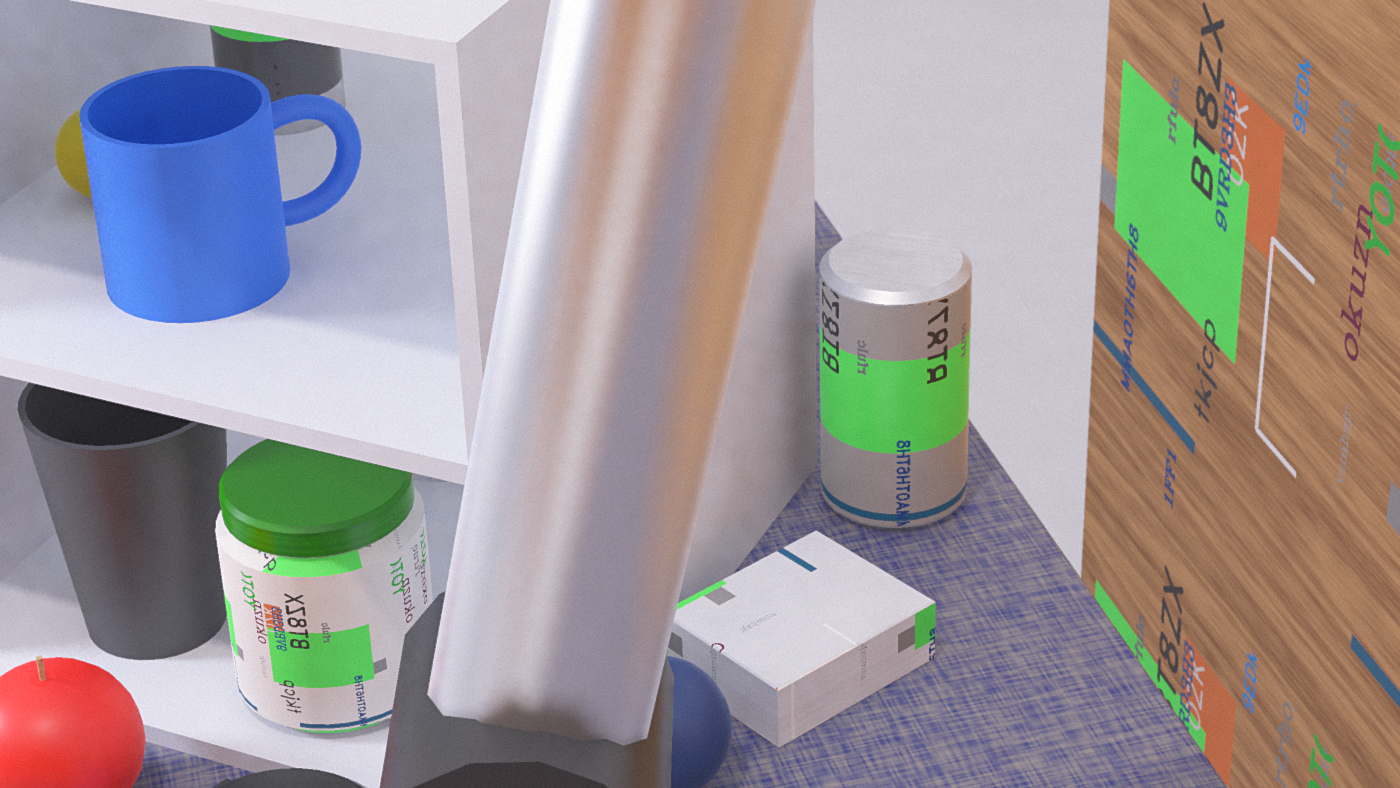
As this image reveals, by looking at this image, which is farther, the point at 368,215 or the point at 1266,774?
the point at 1266,774

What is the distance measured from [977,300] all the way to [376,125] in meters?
1.634

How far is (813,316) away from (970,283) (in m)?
0.082

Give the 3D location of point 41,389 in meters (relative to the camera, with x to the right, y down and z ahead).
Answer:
(-0.270, -0.002, 1.179)

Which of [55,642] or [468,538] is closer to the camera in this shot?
[468,538]

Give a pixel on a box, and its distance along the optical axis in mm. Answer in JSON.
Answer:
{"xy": [803, 635], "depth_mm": 1164}

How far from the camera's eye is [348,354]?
1.084 m

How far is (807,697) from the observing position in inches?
45.23

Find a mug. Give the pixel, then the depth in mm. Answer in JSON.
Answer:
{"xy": [203, 194], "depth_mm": 1082}

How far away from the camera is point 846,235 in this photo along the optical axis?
2.956 m

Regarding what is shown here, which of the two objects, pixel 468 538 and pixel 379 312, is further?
pixel 379 312

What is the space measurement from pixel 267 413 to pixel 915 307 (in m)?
0.304

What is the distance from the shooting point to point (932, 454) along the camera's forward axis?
49.56 inches

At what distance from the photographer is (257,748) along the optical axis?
1.146m

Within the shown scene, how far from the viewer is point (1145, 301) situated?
5.300 feet

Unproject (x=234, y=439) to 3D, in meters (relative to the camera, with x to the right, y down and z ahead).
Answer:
(-0.218, 0.021, 1.345)

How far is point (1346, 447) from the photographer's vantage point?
1396mm

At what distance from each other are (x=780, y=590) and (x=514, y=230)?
0.464m

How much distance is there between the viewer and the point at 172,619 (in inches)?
46.78
